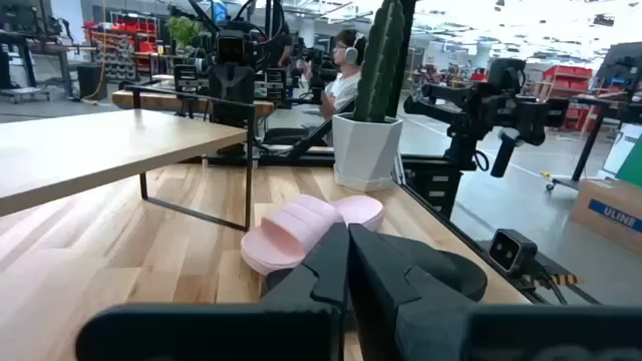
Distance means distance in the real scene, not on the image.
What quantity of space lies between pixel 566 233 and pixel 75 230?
10.680 ft

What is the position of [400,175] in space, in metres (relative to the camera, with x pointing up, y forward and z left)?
(0.017, 0.741, -0.177)

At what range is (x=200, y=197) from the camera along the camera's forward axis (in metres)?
0.565

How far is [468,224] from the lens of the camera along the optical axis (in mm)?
2629

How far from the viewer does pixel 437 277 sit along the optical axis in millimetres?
329

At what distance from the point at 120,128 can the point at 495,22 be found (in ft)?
15.924

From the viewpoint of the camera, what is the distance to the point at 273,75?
0.586 meters

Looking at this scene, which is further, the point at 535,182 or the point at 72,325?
the point at 535,182

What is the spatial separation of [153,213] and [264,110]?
315 millimetres

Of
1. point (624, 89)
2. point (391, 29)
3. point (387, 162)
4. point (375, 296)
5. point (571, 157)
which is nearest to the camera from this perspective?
point (375, 296)

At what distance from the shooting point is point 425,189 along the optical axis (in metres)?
0.865

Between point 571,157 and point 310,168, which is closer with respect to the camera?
point 310,168

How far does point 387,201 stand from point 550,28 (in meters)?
4.864

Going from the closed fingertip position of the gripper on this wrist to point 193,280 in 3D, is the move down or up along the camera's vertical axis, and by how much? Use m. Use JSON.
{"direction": "down", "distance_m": 0.089}

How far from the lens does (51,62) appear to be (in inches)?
179.62

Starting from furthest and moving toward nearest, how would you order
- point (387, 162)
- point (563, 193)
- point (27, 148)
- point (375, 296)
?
1. point (563, 193)
2. point (387, 162)
3. point (27, 148)
4. point (375, 296)

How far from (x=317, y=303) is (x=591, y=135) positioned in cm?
445.1

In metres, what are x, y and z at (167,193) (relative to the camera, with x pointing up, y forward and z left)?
(-0.017, 0.564, 0.271)

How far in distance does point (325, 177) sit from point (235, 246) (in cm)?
32.6

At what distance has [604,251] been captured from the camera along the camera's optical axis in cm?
244.2

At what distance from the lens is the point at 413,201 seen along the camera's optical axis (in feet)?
2.117

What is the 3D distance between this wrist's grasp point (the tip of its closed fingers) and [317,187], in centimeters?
55.5

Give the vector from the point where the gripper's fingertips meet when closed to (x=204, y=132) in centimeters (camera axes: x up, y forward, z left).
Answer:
(8.0, 28.5, 15.5)

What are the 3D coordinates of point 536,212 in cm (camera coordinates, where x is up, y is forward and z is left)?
(-27.1, 302.8, -200.2)

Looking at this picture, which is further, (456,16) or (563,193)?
(456,16)

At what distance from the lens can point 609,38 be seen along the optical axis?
4.020 metres

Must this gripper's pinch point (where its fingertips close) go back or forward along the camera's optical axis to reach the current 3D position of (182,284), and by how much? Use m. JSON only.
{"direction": "forward", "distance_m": 0.243}
